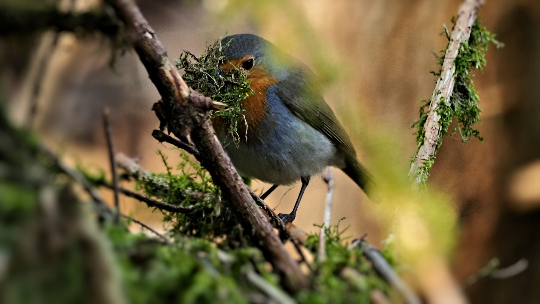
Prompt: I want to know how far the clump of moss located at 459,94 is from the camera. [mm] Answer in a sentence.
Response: The clump of moss located at 459,94 appears at a camera distance of 360 millimetres.

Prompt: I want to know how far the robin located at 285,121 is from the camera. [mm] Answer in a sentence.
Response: The robin located at 285,121 appears at a camera distance of 397 millimetres.

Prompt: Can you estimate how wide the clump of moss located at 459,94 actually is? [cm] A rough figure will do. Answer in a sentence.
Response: The estimated width of the clump of moss located at 459,94 is 3 centimetres.

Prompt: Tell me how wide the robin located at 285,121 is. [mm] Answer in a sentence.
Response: A grasp on the robin located at 285,121 requires a jaw opening of about 70 millimetres.

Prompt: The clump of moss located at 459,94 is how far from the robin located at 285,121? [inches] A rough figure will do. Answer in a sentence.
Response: The robin located at 285,121 and the clump of moss located at 459,94 are 4 inches apart.

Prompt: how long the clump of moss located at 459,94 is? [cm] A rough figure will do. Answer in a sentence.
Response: From one end to the other, the clump of moss located at 459,94 is roughly 10 centimetres.

